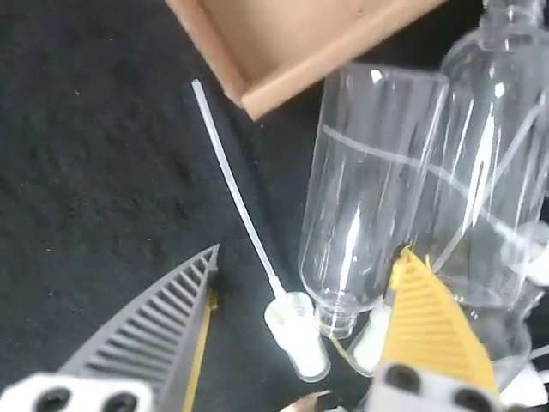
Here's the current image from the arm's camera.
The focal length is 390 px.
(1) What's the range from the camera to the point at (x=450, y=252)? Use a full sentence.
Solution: The z-distance from the camera to the point at (x=450, y=252) is 6.3 in.
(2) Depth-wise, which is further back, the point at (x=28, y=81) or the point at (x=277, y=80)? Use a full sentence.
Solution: Of the point at (x=28, y=81) and the point at (x=277, y=80), the one sitting further away is the point at (x=28, y=81).
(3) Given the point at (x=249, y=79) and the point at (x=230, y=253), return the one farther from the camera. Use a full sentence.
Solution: Between the point at (x=249, y=79) and the point at (x=230, y=253), the one lying at greater depth is the point at (x=230, y=253).
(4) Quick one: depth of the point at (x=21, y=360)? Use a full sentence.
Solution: The distance between the lens and the point at (x=21, y=360) is 8.1 in.
